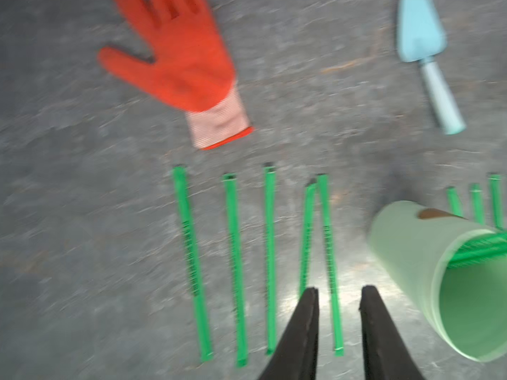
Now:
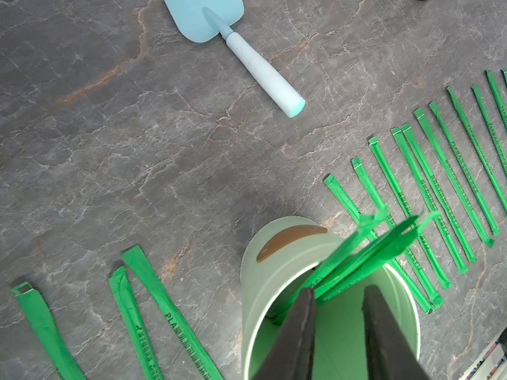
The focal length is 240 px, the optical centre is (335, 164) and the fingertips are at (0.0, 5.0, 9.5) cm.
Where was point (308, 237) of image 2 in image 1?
[462, 218]
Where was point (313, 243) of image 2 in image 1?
[467, 223]
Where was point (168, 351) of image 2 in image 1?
[316, 249]
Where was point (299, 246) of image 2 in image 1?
[456, 220]
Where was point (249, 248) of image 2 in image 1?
[388, 210]
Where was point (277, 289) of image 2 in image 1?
[452, 239]
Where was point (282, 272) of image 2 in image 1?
[455, 230]
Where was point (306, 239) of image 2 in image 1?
[463, 219]
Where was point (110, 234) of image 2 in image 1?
[315, 161]
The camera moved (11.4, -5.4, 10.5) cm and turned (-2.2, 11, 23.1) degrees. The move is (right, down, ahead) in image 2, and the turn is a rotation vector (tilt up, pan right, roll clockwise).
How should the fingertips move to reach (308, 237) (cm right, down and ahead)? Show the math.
Match in image 1: (462, 218)
Lens distortion: small
With the camera's turn undone = (462, 218) rotated by (2.2, -11, -23.1) degrees = (417, 164)
Parallax in x = 417 - 308 = 109 px
Pixels from centre = 417 - 335 = 82 px
Depth = (focal length * move right - pixels from centre * move ahead) / parallax = (240 * 11.4 - 82 * 10.5) / 109 = (2736 - 861) / 109 = 1875 / 109 = 17.2 cm
Right of the camera ≈ -1.9 cm
Down from the camera ≈ 4.9 cm
Offset = (right, down, depth) - fingertips = (-1.9, 4.9, 17.2) - (0.0, 5.0, 9.5) = (-1.9, -0.1, 7.7) cm
If I closed now, would that point be between the fingertips? no
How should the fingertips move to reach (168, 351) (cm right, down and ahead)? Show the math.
Match in image 1: (316, 249)
Lens distortion: small
With the camera's turn undone = (316, 249) rotated by (2.2, -11, -23.1) degrees = (304, 250)
Parallax in x = 304 - 168 = 136 px
Pixels from centre = 304 - 335 = -31 px
Depth = (focal length * move right - pixels from centre * move ahead) / parallax = (240 * 11.4 - (-31) * 10.5) / 136 = (2736 - (-325.5)) / 136 = 3061.5 / 136 = 22.5 cm
Right of the camera ≈ -15.7 cm
Down from the camera ≈ 16.4 cm
Offset = (right, down, depth) - fingertips = (-15.7, 16.4, 22.5) - (0.0, 5.0, 9.5) = (-15.7, 11.4, 13.0) cm
If I closed now, would that point be between the fingertips? no
